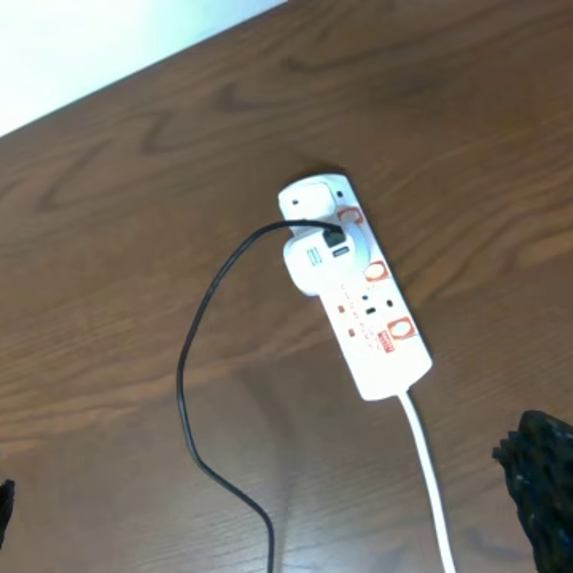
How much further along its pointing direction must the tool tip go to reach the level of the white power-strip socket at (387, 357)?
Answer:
about 302 mm
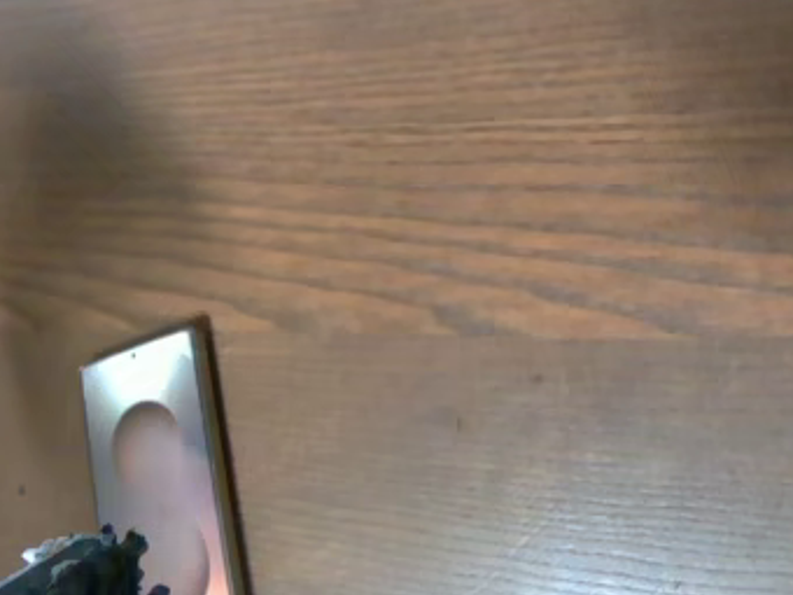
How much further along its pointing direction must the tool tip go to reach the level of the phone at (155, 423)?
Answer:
about 232 mm
